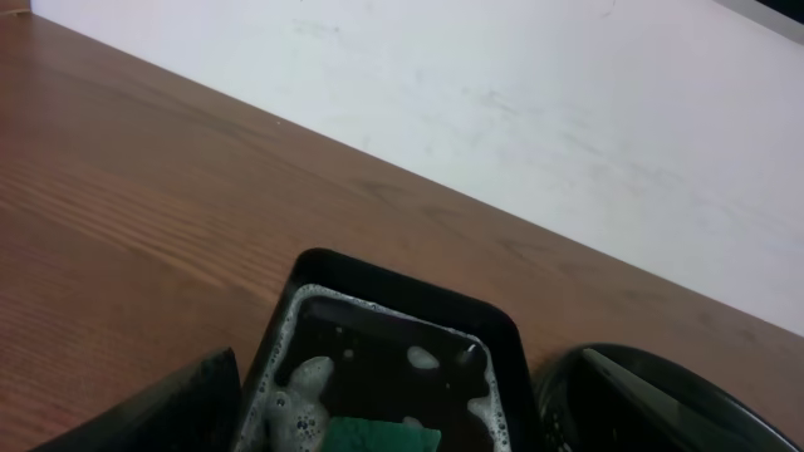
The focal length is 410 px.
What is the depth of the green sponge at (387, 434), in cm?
24.2
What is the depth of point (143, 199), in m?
0.35
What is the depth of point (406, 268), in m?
0.42
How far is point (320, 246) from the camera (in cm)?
39.2
